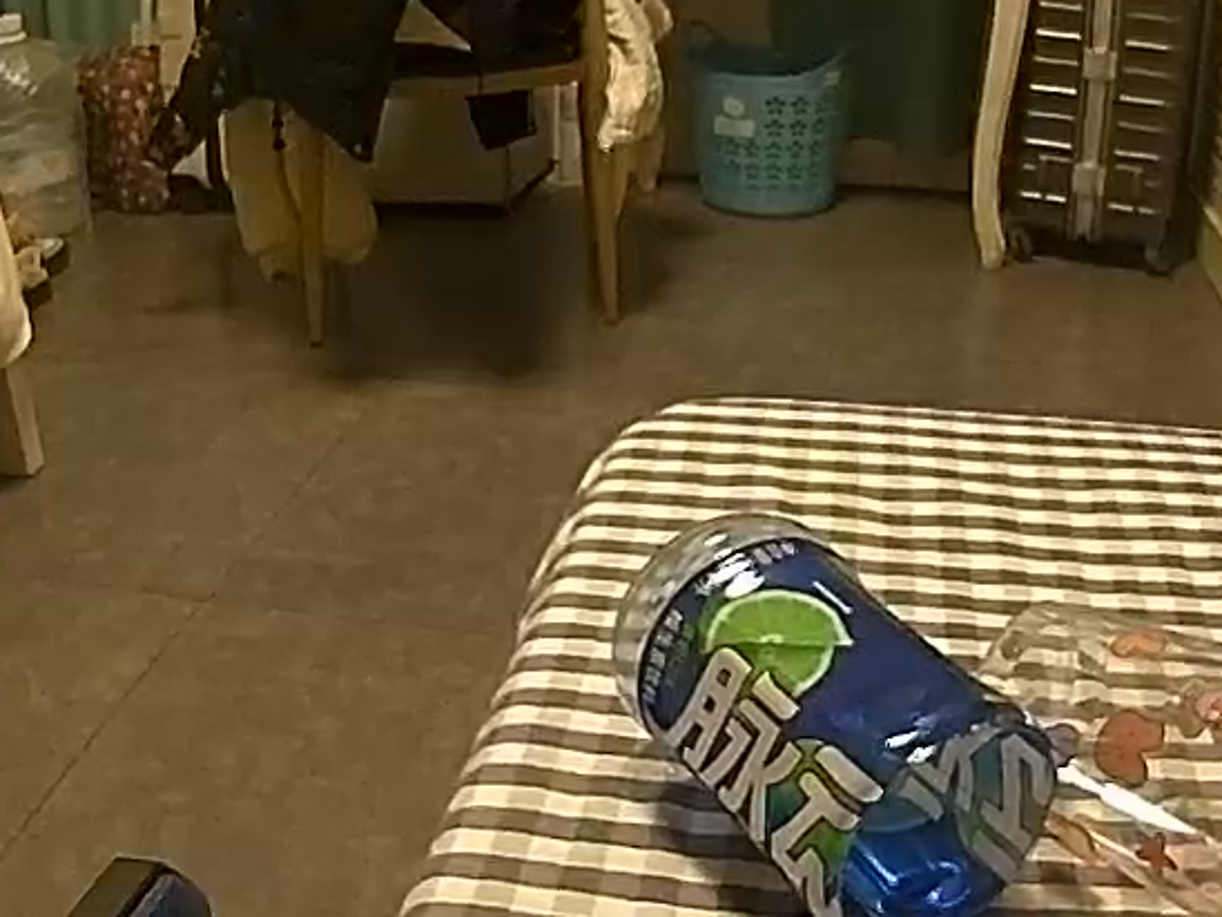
**Is the measured width of the blue bottle below 3 cm? (yes/no)**
No

**left or right: which way should the blue bottle move to be centred horizontally in the shot?**
left

